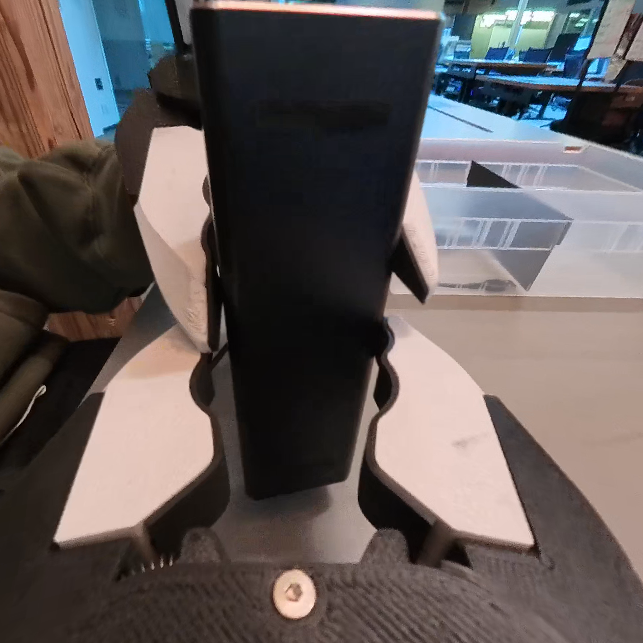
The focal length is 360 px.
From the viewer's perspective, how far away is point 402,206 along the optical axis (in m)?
0.097

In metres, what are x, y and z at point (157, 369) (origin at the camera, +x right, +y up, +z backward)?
(-0.044, -0.013, -0.094)

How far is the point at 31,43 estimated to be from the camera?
61.2cm

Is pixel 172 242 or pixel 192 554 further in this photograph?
pixel 172 242

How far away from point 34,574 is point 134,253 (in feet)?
0.759

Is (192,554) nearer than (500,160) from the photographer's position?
Yes

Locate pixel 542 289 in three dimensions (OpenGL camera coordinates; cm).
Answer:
(20.9, 3.0, -36.9)

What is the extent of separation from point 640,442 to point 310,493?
20.5 cm

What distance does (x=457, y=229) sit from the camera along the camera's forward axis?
0.316 m

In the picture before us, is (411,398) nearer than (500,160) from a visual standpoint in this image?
Yes

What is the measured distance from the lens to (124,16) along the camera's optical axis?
14.405 feet

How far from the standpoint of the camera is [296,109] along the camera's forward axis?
7.7 centimetres

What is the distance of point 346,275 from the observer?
103 mm

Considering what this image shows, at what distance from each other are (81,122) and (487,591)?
99.3 centimetres

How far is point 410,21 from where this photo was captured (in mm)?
73

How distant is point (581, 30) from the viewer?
542.1 cm

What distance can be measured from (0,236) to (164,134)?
189 millimetres

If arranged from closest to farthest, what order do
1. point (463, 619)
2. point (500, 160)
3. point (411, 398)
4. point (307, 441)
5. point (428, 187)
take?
1. point (463, 619)
2. point (411, 398)
3. point (307, 441)
4. point (428, 187)
5. point (500, 160)

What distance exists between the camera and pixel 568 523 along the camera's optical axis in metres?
0.065

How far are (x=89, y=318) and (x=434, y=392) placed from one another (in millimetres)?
938

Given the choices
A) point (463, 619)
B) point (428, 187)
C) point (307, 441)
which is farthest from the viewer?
point (428, 187)

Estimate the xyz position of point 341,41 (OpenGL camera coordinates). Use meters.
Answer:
(0.003, 0.053, -0.072)

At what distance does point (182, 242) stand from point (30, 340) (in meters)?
0.227
